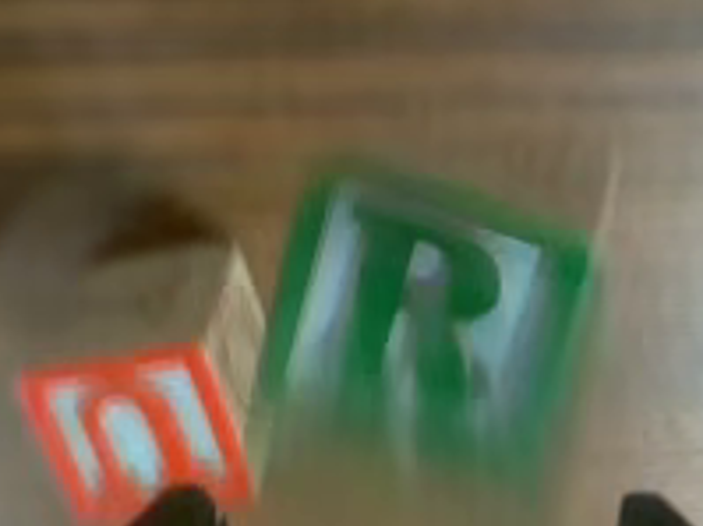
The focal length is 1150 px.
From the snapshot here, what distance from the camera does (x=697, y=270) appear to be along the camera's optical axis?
0.639 feet

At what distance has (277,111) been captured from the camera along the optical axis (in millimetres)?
185

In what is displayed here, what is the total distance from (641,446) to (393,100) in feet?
0.27

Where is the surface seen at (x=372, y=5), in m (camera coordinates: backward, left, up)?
(-0.175, -0.004, 0.040)

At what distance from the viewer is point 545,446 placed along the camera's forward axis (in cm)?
21.6

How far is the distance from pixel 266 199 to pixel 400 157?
0.94 inches

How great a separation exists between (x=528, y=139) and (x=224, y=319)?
5.6 centimetres

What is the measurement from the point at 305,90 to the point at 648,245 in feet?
0.21

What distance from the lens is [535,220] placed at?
0.19 metres

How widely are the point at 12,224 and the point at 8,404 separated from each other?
3.8 centimetres

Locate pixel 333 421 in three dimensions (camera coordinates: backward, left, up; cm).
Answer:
(-21.5, 0.3, -2.9)

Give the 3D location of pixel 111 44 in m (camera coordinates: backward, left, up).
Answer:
(-0.181, 0.038, 0.035)

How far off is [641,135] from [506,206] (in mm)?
25

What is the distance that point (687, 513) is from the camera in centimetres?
22.2

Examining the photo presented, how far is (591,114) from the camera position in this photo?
7.16 inches

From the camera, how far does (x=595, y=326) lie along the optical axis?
0.20 m

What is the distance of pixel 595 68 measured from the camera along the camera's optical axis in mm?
178

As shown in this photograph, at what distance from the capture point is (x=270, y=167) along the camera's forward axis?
0.624 ft
